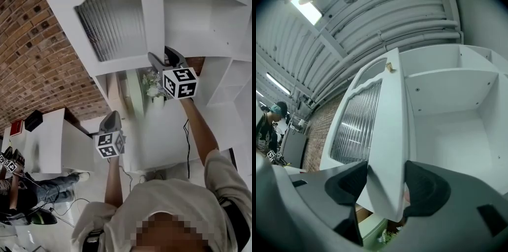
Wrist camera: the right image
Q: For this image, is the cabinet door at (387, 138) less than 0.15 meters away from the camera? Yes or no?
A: yes
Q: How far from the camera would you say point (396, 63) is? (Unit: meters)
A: 0.163
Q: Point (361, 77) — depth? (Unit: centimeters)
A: 37.9
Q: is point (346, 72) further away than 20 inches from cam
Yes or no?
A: yes
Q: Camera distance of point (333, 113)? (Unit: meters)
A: 1.165
